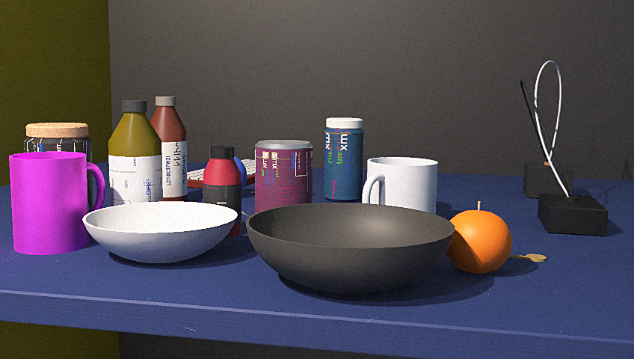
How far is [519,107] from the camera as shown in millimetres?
1348

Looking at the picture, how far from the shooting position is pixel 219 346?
1547 millimetres

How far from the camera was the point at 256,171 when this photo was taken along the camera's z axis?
0.730 meters

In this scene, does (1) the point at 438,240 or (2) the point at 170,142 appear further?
(2) the point at 170,142

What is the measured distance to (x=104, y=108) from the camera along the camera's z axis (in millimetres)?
1473

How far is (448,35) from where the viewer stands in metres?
1.351

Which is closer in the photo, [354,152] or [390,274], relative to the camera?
[390,274]

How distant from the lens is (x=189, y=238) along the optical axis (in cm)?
64.8

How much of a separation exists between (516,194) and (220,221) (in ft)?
1.958

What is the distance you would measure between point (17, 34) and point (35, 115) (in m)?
0.152

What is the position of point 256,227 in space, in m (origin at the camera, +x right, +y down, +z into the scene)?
(-0.061, 0.048, 0.649)

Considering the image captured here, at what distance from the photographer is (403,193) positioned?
81.9cm

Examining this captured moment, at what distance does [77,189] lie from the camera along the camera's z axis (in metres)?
0.721

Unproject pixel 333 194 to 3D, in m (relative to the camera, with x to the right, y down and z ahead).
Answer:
(0.025, 0.024, 1.034)

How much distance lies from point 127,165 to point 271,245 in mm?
299

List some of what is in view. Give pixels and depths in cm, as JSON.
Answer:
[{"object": "bowl", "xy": [160, 221], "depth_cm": 77.8}, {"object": "bottle", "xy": [223, 183], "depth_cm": 78.8}, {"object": "mug", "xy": [51, 201], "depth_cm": 70.2}]

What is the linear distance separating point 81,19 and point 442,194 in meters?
0.829

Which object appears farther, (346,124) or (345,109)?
(345,109)
